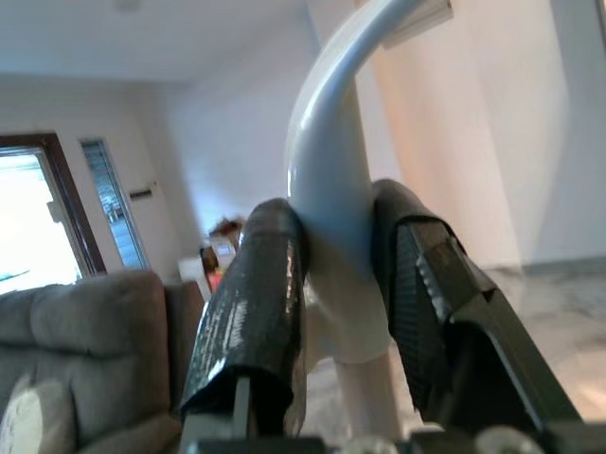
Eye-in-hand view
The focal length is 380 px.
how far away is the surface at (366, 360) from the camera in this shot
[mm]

103

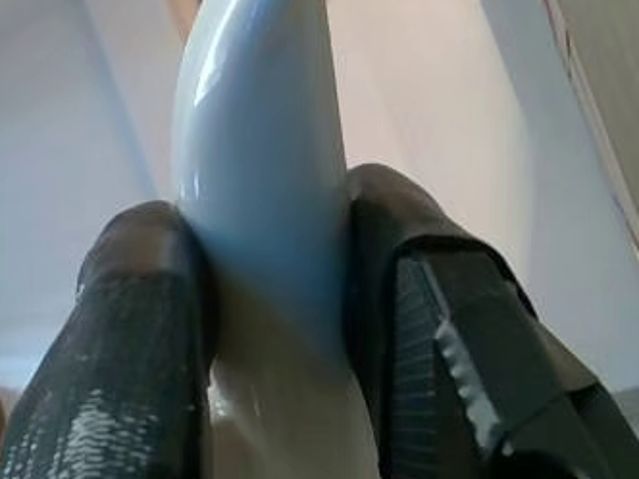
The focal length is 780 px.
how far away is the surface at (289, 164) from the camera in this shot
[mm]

83

